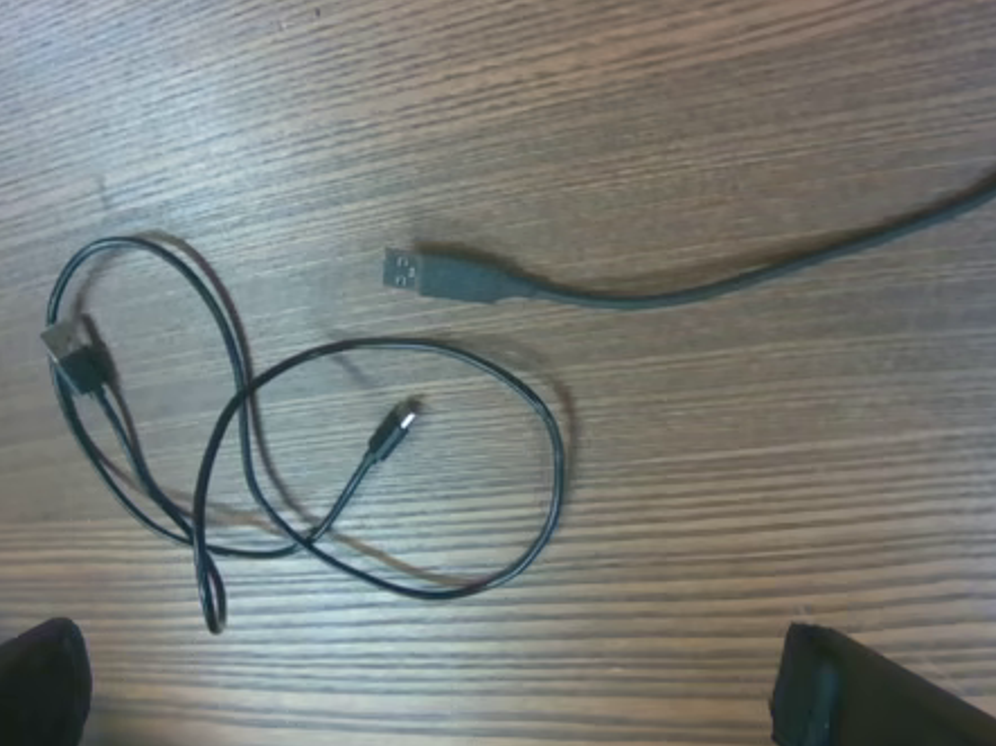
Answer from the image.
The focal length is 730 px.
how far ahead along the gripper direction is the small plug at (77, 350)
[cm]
about 19.1 centimetres

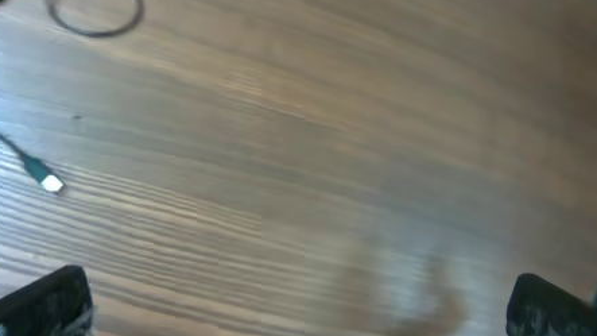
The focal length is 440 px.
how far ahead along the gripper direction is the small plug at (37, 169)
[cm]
about 28.0 centimetres

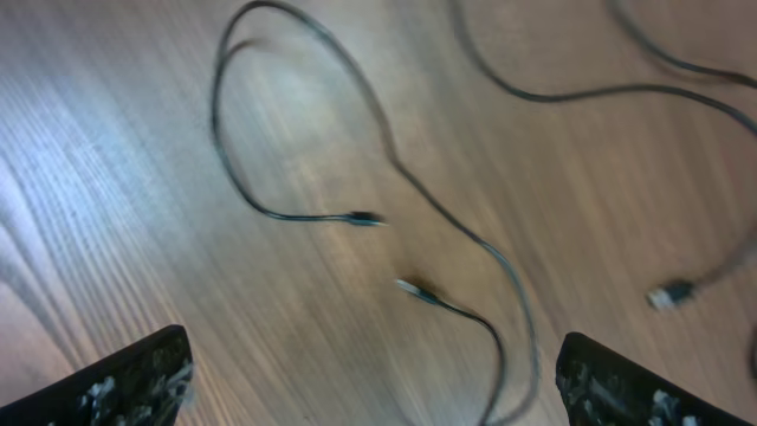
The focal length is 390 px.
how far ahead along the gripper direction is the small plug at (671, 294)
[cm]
about 16.7 centimetres

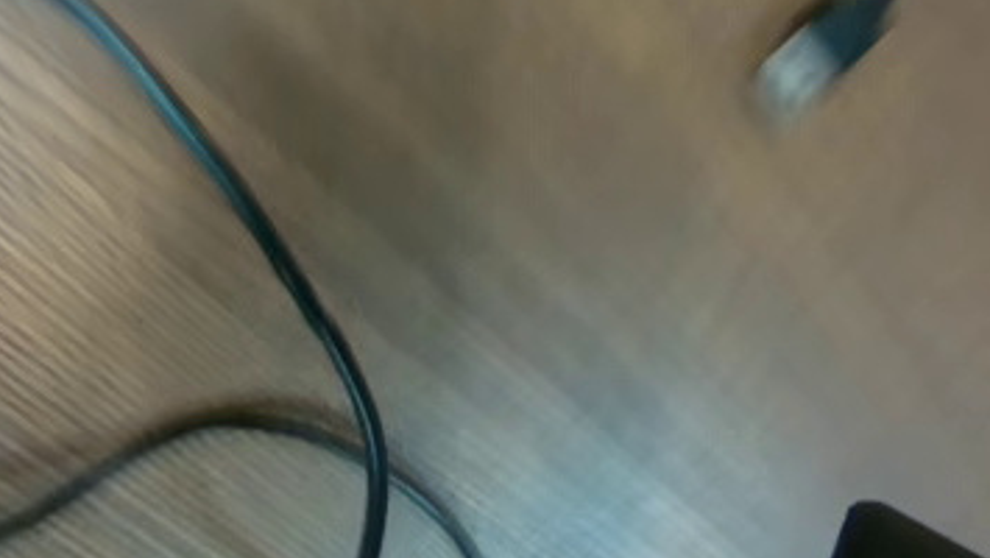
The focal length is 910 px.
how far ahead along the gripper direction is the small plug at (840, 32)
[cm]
about 11.9 centimetres

